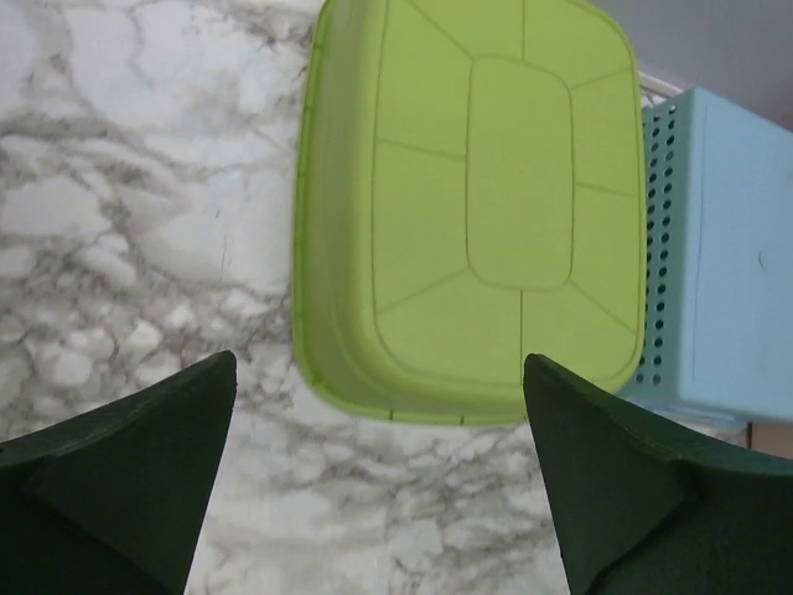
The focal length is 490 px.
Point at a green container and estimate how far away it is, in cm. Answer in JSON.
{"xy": [468, 213], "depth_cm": 31.4}
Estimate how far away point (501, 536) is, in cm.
39.0
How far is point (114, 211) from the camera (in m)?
0.31
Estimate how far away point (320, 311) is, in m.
0.32
